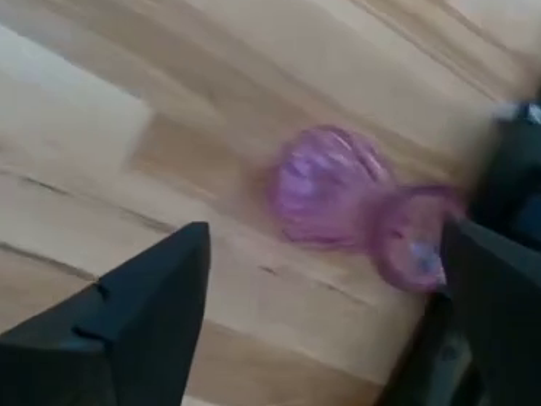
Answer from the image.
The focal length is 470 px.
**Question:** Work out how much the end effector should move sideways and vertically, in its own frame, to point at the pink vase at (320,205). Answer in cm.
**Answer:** 1.1 right and 6.3 down

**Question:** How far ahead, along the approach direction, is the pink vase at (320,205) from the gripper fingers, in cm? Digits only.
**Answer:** 14.5

